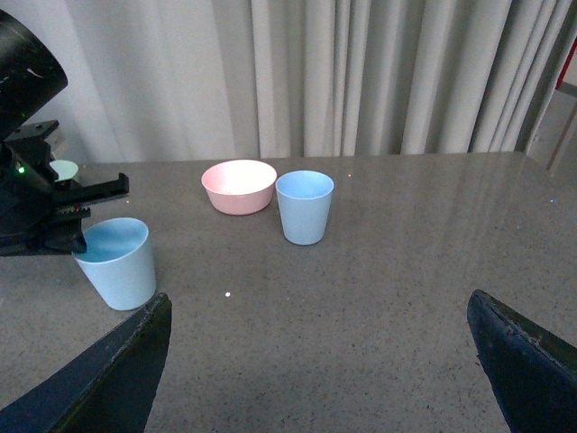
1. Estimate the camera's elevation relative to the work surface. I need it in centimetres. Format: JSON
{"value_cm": 30.2}
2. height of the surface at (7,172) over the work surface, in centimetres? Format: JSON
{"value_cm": 19.2}
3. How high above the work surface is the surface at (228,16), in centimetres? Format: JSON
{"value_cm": 26.6}
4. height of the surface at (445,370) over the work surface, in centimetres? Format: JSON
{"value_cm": 0.0}
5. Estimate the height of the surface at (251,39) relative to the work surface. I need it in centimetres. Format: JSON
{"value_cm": 23.0}
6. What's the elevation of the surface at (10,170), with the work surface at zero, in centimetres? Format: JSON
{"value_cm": 19.3}
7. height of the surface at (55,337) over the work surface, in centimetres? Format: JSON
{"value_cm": 0.0}
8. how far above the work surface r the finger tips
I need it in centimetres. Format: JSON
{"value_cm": 22.8}
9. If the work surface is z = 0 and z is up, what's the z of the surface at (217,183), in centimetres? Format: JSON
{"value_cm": 2.2}
